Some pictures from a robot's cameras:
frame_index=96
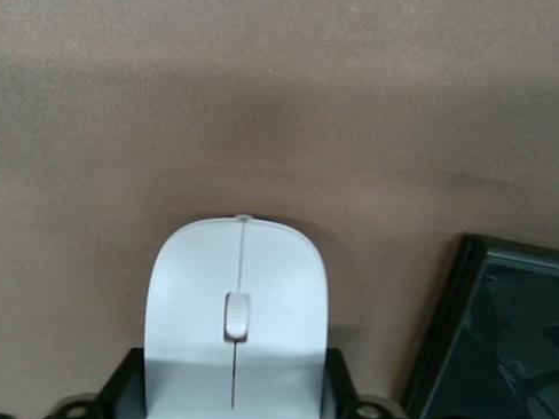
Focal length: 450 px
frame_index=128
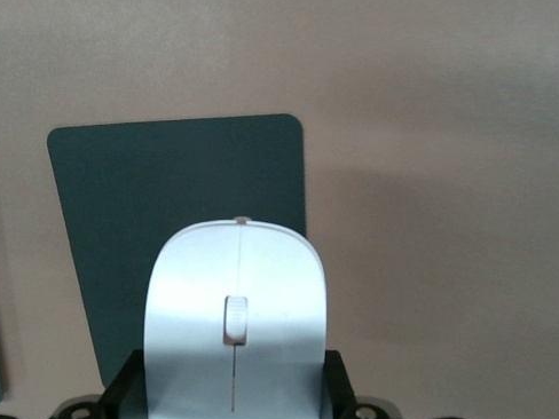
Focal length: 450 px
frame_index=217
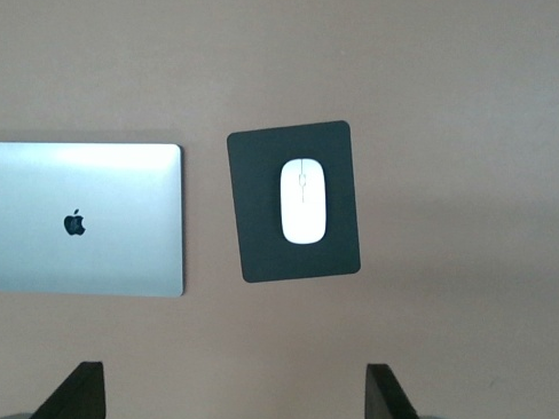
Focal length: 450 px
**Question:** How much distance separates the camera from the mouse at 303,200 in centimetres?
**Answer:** roughly 58.4 centimeters

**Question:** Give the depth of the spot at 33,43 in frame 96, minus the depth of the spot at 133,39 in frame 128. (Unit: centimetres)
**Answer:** -13.3 centimeters

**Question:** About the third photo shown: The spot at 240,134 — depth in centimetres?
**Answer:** roughly 59.6 centimeters

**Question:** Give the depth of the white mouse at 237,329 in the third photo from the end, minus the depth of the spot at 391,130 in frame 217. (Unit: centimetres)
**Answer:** -46.1 centimeters

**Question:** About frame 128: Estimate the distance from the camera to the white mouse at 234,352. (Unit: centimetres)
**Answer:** roughly 13.3 centimeters

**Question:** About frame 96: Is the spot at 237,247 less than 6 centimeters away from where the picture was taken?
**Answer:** no

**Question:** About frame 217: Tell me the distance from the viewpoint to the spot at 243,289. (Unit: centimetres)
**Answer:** roughly 62.4 centimeters

